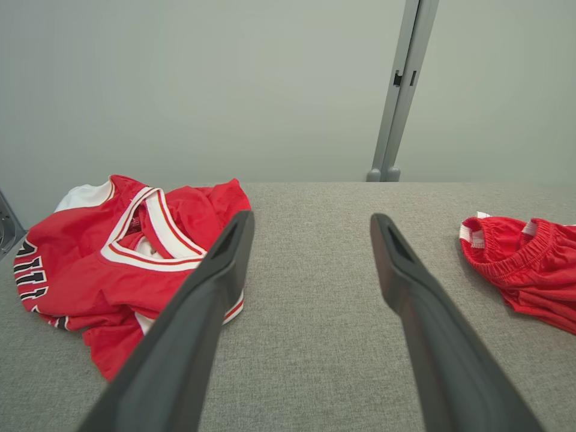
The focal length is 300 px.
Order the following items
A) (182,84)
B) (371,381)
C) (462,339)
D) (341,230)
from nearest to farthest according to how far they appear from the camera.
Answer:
(462,339) → (371,381) → (341,230) → (182,84)

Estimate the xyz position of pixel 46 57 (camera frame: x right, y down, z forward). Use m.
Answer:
(-0.433, -0.285, 0.515)

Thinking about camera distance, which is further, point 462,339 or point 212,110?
point 212,110

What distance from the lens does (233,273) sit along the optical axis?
8.6 cm

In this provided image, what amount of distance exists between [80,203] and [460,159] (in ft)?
2.522

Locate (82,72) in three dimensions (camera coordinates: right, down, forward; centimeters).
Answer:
(-37.5, -26.2, 52.9)

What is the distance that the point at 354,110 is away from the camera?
0.635 metres

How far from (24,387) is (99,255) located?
0.107 metres

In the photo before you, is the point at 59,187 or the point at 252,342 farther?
the point at 59,187

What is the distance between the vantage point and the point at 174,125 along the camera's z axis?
60.9cm

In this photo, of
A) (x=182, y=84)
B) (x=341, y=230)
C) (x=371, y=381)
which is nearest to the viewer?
(x=371, y=381)

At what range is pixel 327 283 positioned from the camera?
0.936ft

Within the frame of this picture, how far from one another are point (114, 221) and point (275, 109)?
410 millimetres

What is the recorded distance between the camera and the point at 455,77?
22.82 inches

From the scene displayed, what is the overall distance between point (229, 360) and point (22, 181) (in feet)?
2.412

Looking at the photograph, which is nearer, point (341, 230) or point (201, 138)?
point (341, 230)

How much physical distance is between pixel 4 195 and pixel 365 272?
0.844 metres

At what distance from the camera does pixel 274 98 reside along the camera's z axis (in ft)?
1.987

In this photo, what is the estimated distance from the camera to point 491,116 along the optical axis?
0.629 meters

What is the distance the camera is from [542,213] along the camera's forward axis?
395 millimetres

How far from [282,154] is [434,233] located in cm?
42.4

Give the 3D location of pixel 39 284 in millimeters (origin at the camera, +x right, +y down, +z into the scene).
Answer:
(-222, 61, 266)

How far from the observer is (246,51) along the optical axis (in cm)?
54.2
